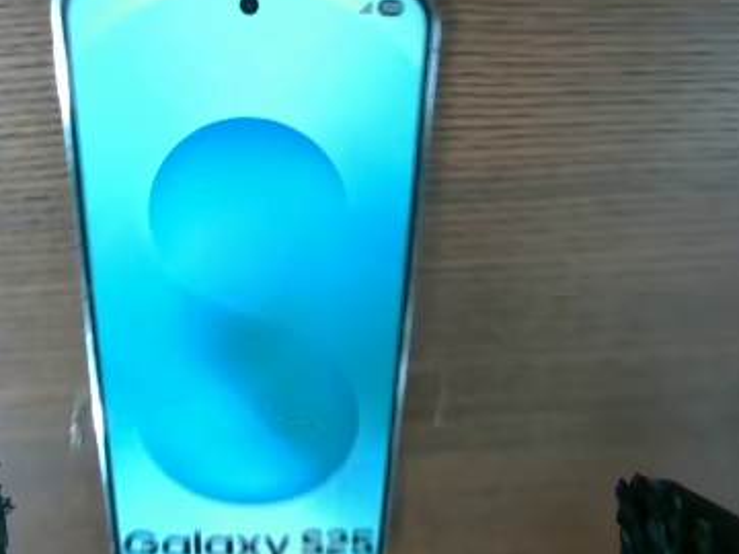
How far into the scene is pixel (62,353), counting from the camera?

0.153m

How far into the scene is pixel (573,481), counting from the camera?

0.189m

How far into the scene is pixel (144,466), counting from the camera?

0.158m

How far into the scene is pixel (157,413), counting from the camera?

0.153m

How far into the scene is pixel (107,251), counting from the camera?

0.137m

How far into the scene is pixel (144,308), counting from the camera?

0.143m

